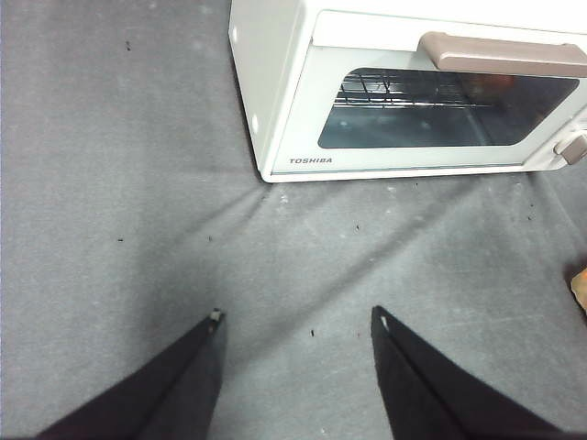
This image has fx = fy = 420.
Question: How far is it, along the gripper's heading, from the fingertips to the oven near (303, 120)?
Answer: 22.5 centimeters.

